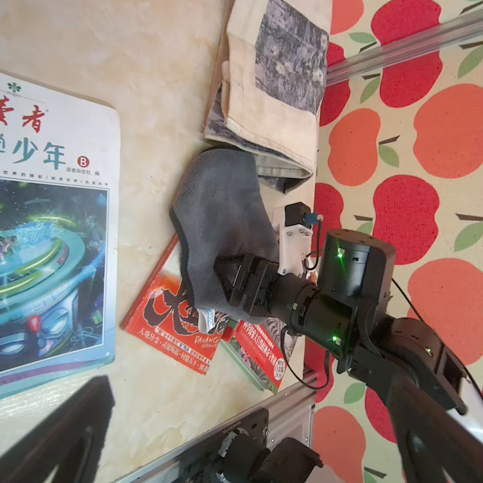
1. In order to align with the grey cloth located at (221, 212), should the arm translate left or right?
left
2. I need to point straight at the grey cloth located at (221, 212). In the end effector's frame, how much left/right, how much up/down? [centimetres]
Move 4.0 centimetres left and 8.4 centimetres down.
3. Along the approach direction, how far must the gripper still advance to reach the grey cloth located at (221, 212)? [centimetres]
31.4 centimetres more.
